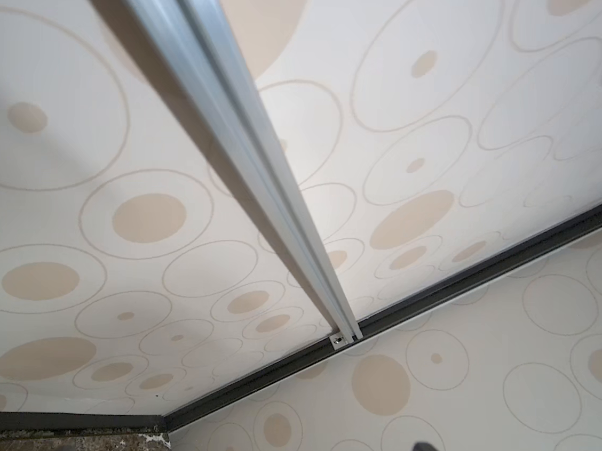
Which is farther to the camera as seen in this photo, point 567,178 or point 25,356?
point 567,178

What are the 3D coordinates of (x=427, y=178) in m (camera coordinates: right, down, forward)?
(0.125, -0.043, 0.402)

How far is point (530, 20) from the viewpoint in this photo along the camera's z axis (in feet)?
0.939

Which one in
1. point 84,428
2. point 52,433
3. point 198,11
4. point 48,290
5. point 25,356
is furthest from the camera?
point 84,428

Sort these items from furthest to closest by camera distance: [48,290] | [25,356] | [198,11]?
[25,356] → [48,290] → [198,11]

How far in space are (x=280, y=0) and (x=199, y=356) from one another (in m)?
0.498

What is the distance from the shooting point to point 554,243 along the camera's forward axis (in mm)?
736

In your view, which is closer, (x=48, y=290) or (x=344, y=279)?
(x=48, y=290)

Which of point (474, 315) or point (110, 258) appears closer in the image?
point (110, 258)

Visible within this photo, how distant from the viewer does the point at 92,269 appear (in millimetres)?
287

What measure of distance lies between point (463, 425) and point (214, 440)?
1.565ft

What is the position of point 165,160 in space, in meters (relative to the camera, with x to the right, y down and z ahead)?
(-0.094, -0.041, 0.237)

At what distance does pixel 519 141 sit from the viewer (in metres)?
0.419

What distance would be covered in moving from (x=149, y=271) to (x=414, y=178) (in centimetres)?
27.8

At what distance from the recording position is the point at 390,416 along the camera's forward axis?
67.6cm

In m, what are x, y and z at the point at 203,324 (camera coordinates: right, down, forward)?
(-0.134, 0.127, 0.464)

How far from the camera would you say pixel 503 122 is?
377 millimetres

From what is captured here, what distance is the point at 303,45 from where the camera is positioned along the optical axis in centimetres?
21.8

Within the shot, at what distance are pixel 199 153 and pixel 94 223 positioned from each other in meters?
0.096

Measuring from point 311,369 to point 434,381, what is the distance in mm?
227

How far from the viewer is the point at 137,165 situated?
9.02 inches

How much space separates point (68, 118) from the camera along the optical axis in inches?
7.28

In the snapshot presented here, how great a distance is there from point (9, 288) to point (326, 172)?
11.16 inches
